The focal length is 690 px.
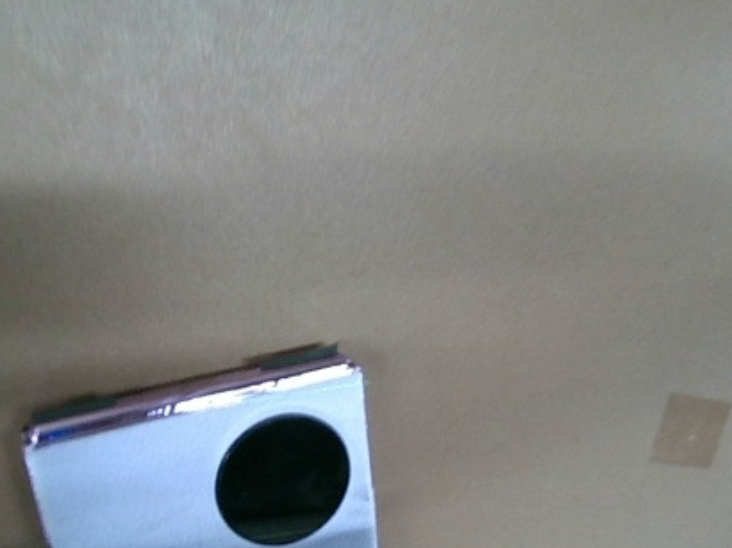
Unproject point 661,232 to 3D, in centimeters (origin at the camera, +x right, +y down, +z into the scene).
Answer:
(8.4, -1.1, 20.8)

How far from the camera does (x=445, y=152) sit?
0.570 feet

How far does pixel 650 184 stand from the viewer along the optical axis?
8.00 inches

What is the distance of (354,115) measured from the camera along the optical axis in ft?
0.531

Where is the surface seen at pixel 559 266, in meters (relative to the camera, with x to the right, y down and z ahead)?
(0.052, -0.002, 0.195)

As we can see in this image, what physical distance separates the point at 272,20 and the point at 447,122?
0.048 metres

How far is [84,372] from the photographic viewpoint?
14.5 centimetres

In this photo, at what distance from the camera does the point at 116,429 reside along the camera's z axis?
0.132 m

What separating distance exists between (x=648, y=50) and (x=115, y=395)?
0.533 ft

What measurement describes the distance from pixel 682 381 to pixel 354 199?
127mm

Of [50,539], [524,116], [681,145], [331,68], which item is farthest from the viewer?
[681,145]

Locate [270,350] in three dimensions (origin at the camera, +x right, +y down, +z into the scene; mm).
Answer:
(-23, 18, 163)

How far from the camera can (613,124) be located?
7.64 inches

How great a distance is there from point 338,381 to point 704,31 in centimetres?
14.1

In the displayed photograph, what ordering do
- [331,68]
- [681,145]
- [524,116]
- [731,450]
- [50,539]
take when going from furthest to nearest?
[731,450] → [681,145] → [524,116] → [331,68] → [50,539]

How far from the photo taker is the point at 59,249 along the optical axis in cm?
13.9

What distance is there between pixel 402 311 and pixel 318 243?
29mm

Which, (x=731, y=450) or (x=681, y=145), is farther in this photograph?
(x=731, y=450)

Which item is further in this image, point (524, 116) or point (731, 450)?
point (731, 450)

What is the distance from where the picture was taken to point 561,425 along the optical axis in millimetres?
205

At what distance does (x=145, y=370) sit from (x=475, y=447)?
95 mm

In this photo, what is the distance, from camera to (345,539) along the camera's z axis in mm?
158
